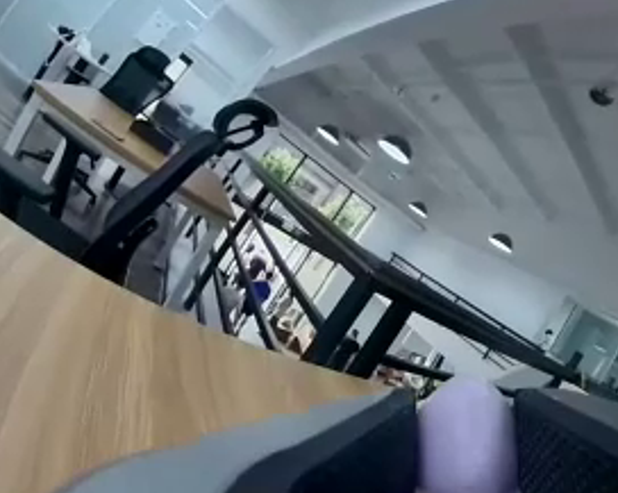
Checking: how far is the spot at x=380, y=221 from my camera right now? Somewhere near 752.5 cm.
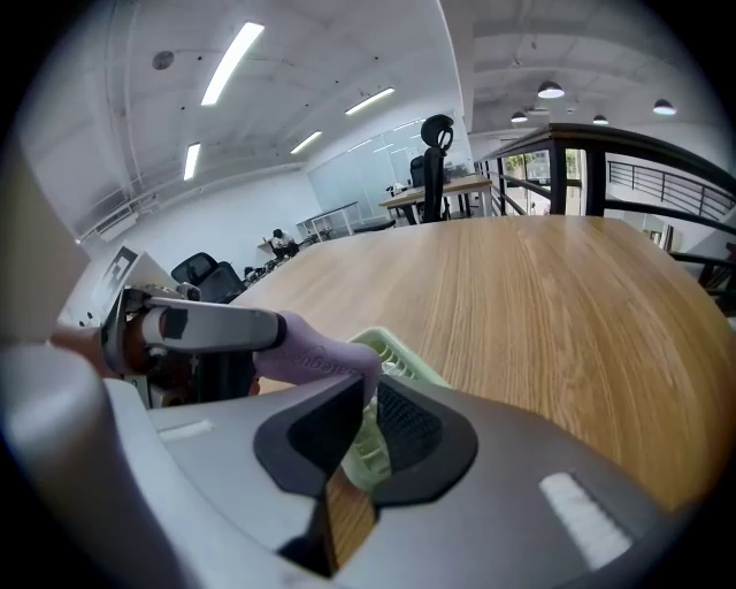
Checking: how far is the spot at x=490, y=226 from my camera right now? Somewhere near 37.0 cm.
